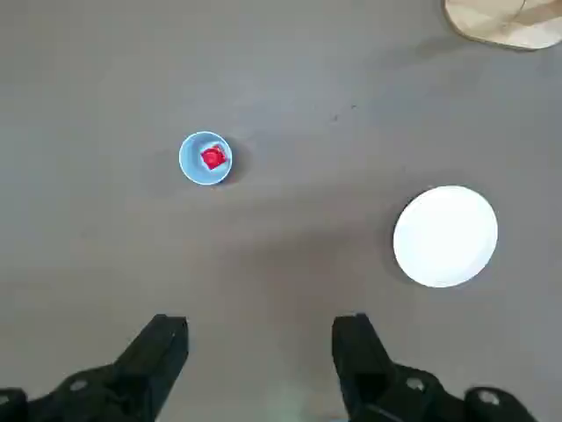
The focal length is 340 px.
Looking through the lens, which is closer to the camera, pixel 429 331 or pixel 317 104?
pixel 317 104

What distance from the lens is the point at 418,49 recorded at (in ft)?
1.773

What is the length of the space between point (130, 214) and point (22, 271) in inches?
9.11

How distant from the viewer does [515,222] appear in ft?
1.980

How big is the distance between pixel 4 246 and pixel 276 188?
49.5cm

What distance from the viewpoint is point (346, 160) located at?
576 mm

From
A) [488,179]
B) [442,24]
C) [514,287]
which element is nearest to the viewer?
[442,24]

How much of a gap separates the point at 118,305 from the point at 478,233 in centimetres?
66.5

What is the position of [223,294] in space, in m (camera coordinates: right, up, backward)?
(-0.111, -0.146, -0.625)

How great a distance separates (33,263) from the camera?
1.993 ft

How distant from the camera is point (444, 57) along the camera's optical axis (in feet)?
1.782

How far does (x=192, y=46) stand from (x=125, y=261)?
1.267 ft

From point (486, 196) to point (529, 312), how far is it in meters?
0.252

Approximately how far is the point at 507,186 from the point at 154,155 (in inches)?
24.01

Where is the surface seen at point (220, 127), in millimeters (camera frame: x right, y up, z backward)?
(-104, 145, -562)

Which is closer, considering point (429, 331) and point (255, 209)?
point (255, 209)

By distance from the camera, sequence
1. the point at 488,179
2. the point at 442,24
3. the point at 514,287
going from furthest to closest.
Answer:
the point at 514,287 → the point at 488,179 → the point at 442,24

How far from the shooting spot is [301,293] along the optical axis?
2.054 feet

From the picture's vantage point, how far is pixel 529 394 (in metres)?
0.682

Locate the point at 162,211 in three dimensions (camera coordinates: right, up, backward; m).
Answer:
(-0.210, 0.006, -0.591)

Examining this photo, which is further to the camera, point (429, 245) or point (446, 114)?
point (429, 245)

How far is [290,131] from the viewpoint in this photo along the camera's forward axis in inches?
22.24

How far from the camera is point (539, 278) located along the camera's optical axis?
2.057ft
